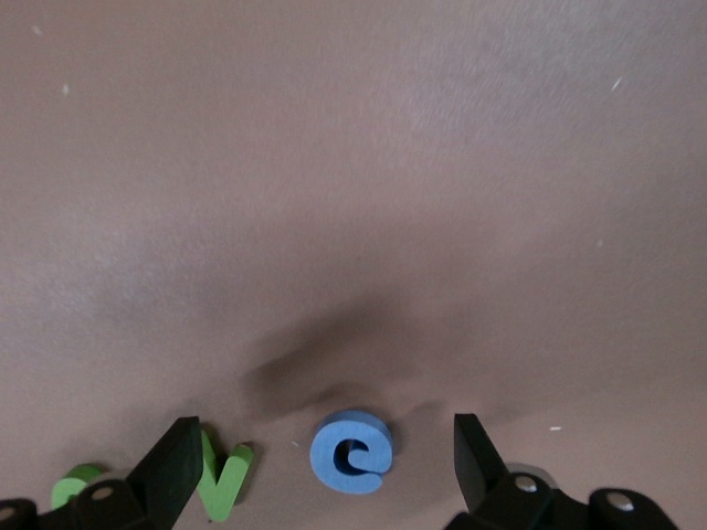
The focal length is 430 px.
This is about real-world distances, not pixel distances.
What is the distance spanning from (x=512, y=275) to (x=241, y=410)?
116 millimetres

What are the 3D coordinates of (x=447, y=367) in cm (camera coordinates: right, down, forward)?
(3.5, 3.8, 16.2)

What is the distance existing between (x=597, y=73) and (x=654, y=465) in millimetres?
148

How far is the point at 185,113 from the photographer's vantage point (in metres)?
0.148

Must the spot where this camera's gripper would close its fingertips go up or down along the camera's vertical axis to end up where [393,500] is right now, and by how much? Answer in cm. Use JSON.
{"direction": "down", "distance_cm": 3.6}

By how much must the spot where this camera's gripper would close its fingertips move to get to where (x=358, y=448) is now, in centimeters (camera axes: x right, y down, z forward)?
(1.2, 1.1, 0.1)

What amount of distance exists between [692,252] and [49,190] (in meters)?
0.232

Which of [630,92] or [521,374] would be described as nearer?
[630,92]

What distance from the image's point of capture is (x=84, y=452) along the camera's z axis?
0.582 feet

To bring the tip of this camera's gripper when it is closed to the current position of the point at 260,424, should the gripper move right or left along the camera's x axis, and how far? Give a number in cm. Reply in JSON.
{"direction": "left", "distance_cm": 2.8}

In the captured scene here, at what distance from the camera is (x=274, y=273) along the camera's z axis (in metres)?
0.158

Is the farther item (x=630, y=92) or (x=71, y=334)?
(x=71, y=334)

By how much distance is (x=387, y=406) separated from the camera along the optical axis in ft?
0.545

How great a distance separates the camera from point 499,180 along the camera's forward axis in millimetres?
147

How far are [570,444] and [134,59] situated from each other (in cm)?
21.4

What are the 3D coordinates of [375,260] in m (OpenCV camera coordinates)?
(0.007, -0.002, 0.155)

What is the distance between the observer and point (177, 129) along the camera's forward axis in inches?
5.88

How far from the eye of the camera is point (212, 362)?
16.6 cm

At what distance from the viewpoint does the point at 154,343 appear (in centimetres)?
16.6

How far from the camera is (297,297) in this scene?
0.522ft

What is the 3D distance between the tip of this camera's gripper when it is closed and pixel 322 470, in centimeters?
2.0

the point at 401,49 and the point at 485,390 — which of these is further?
the point at 485,390

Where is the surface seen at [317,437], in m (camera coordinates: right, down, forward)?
(-0.015, 0.066, 0.163)

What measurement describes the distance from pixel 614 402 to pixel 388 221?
0.111 metres

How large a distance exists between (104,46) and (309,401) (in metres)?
0.147
